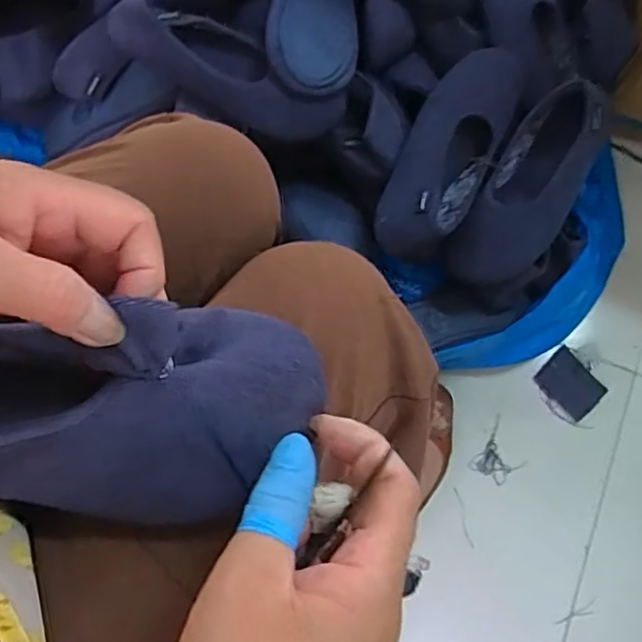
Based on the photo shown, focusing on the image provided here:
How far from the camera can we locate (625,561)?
74.5cm

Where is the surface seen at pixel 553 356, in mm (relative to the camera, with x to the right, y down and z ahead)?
(297, 45, 800)

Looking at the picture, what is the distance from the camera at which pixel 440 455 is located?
0.72m

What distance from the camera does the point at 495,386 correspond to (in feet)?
2.60

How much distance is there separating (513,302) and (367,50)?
342mm

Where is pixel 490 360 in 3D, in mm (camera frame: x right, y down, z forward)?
(203, 47, 752)

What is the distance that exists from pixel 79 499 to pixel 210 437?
6.2 cm

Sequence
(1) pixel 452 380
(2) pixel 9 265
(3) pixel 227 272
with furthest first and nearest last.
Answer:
1. (1) pixel 452 380
2. (3) pixel 227 272
3. (2) pixel 9 265

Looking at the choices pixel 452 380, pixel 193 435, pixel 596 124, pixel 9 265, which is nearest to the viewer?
pixel 9 265

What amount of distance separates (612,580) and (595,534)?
5.3cm

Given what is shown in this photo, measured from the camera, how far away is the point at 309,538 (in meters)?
0.24

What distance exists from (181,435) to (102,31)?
614 millimetres

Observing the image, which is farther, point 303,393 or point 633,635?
point 633,635

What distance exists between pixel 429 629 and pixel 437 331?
33.9 cm

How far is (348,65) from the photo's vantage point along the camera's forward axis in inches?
25.71

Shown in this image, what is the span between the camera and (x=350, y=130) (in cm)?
68.6

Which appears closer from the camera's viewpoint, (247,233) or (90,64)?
(247,233)

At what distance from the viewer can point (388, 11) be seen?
2.300 feet

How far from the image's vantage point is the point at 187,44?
642 millimetres

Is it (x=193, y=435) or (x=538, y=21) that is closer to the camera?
(x=193, y=435)

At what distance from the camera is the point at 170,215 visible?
1.085ft

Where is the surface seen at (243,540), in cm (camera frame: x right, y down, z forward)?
(-2.6, 7.3, 20.9)

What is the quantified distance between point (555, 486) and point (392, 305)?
1.751 feet
